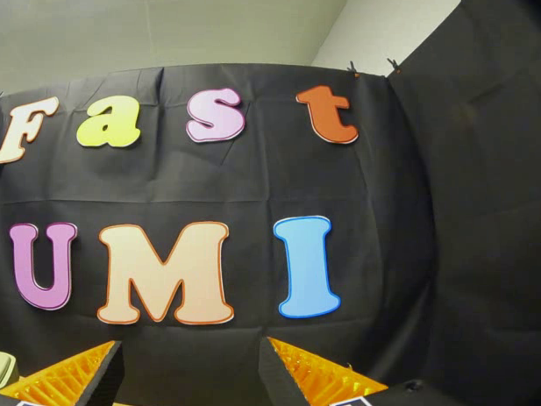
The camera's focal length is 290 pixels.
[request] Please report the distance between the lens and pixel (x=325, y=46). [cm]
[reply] 223.5 cm
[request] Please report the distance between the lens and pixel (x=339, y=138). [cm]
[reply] 92.6 cm
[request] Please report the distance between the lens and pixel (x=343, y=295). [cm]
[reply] 71.2 cm
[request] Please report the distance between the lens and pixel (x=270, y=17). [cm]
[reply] 191.5 cm
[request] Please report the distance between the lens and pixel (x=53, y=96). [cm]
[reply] 80.9 cm
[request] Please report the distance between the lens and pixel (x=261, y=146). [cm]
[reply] 86.4 cm
